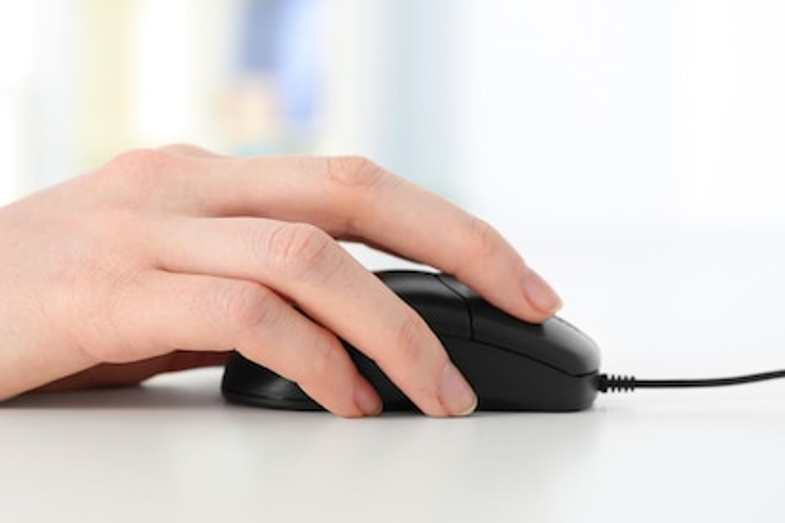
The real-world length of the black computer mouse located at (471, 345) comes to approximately 11.0 cm.
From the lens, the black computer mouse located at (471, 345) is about 64.2 cm away.
